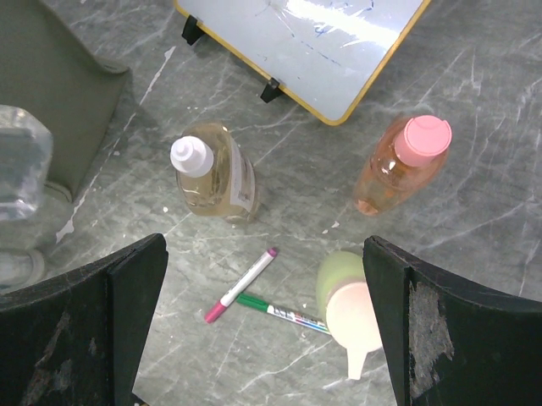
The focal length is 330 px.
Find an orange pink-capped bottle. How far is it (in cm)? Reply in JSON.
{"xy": [409, 156], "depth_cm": 23.3}
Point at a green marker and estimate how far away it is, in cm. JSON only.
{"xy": [246, 299], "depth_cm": 41.1}
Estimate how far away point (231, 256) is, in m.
0.431
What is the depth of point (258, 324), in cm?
41.6
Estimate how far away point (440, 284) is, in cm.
8.9
